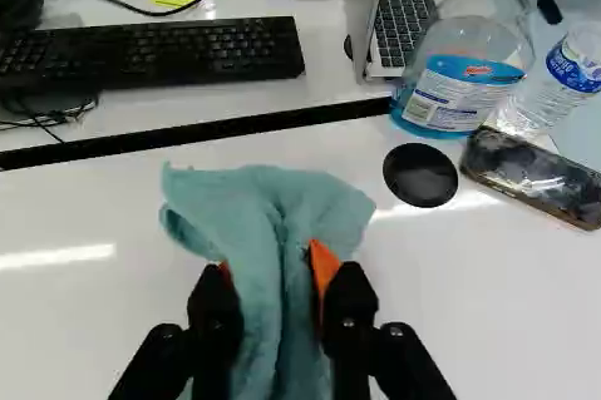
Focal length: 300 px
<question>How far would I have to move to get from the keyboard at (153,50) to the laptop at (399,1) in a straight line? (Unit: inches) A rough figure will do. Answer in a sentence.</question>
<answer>The segment joining the keyboard at (153,50) and the laptop at (399,1) has a length of 15 inches.</answer>
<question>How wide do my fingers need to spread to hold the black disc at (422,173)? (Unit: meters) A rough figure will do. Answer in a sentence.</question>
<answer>The estimated width of the black disc at (422,173) is 0.09 meters.</answer>
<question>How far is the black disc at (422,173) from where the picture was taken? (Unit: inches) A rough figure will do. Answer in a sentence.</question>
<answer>Seen from the camera, the black disc at (422,173) lies at a depth of 15 inches.</answer>
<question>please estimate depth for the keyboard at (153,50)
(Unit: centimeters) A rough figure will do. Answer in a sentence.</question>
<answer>From where the picture was taken, the keyboard at (153,50) is about 42 centimeters away.</answer>
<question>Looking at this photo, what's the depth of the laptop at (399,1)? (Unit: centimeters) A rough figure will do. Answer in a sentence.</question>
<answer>The depth of the laptop at (399,1) is 47 centimeters.</answer>
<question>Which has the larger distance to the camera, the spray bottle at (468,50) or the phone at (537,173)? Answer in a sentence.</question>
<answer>Of the spray bottle at (468,50) and the phone at (537,173), the one sitting further away is the phone.</answer>
